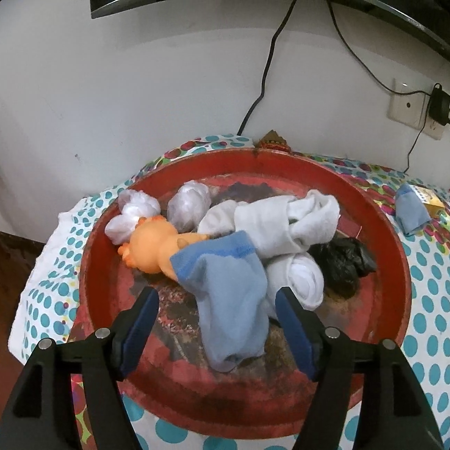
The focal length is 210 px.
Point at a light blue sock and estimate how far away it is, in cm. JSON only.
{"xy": [224, 272], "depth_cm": 13.6}
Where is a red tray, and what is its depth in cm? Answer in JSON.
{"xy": [260, 400], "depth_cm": 11.9}
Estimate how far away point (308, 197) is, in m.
0.15
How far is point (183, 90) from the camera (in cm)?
32.6
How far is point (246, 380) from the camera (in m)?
0.13
